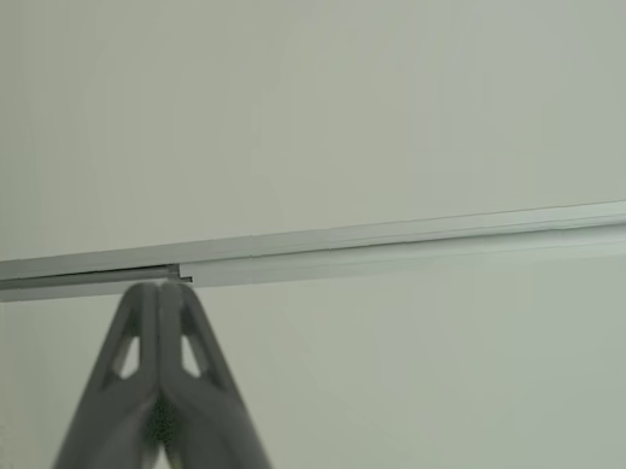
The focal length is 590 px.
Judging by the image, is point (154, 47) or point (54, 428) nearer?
point (154, 47)

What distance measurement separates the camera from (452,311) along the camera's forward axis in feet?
2.723

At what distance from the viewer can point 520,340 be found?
0.865 meters

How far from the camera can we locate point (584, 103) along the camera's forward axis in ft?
2.431

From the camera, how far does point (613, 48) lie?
0.719 meters

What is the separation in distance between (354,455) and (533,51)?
584mm

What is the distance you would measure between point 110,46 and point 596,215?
60.3cm

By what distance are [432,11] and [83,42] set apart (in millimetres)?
368

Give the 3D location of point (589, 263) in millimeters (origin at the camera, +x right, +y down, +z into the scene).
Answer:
(336, 36, 834)

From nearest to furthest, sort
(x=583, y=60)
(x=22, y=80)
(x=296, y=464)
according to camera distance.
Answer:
(x=22, y=80) < (x=583, y=60) < (x=296, y=464)

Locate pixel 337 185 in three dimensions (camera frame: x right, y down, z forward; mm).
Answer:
(25, -60, 729)

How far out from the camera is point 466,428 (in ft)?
2.997

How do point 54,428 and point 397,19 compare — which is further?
point 54,428

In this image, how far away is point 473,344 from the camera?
856mm

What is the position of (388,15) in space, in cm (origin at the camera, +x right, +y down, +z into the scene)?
(7.5, -23.0, 66.1)

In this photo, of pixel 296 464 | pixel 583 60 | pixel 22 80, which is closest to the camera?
pixel 22 80

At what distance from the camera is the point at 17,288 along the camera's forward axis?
0.711m

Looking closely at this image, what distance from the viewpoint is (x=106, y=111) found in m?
0.642

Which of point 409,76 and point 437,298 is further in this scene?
point 437,298

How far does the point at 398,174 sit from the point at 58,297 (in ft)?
1.476

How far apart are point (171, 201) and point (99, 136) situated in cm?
11.5

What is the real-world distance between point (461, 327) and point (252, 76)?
0.432 metres

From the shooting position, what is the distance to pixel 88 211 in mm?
685
